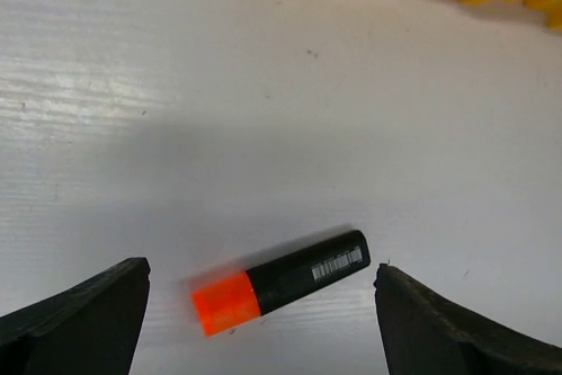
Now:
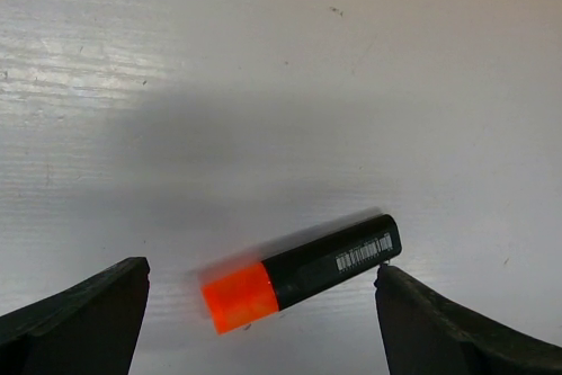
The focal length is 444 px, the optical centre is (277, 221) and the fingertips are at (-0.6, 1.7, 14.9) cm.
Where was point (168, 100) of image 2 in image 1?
[164, 128]
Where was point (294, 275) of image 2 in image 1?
[274, 283]
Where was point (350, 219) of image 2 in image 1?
[325, 233]
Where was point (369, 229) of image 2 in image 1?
[342, 243]
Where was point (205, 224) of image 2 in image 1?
[194, 237]
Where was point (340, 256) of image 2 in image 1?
[315, 266]
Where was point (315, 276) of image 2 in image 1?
[293, 285]
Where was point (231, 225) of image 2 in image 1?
[218, 239]
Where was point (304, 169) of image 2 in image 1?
[283, 189]
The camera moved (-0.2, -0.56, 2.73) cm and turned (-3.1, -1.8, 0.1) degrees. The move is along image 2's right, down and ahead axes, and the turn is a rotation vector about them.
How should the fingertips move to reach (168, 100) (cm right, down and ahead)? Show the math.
Same point in image 1: (164, 128)
Lens distortion: small
Without the rotation = (164, 128) rotated by (3.1, 1.8, -0.1) degrees = (177, 104)
Shift in x = 177 − 168 = 9 px, too small to triangulate
Depth ≈ 19.6 cm
Right of the camera = (x − centre x) × depth / focal length = (168 − 277) × 19.6 / 444 = -4.8 cm
Down from the camera = (y − centre y) × depth / focal length = (100 − 221) × 19.6 / 444 = -5.3 cm
Offset = (right, down, depth) − fingertips = (-4.8, -5.3, 19.6) − (-0.6, 1.7, 14.9) = (-4.2, -7.0, 4.7) cm
Is that point where the fingertips would close? no
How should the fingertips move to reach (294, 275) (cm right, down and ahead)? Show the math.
Same point in image 1: (274, 283)
Lens distortion: small
Without the rotation = (274, 283) rotated by (3.1, 1.8, -0.1) degrees = (288, 259)
Shift in y = 259 − 275 = -16 px
Pixels from centre = 259 − 221 = 38 px
Depth = (focal length × move down − pixels from centre × move ahead) / shift = (444 × (-0.56) − 38 × 2.73) / (-16) = (-248.64 − 103.74) / (-16) = -352.38 / (-16) = 22.0 cm
Right of the camera = (x − centre x) × depth / focal length = (294 − 277) × 22.0 / 444 = 0.8 cm
Down from the camera = (y − centre y) × depth / focal length = (275 − 221) × 22.0 / 444 = 2.7 cm
Offset = (right, down, depth) − fingertips = (0.8, 2.7, 22.0) − (-0.6, 1.7, 14.9) = (1.4, 1.0, 7.1) cm
Is that point where the fingertips would close? no
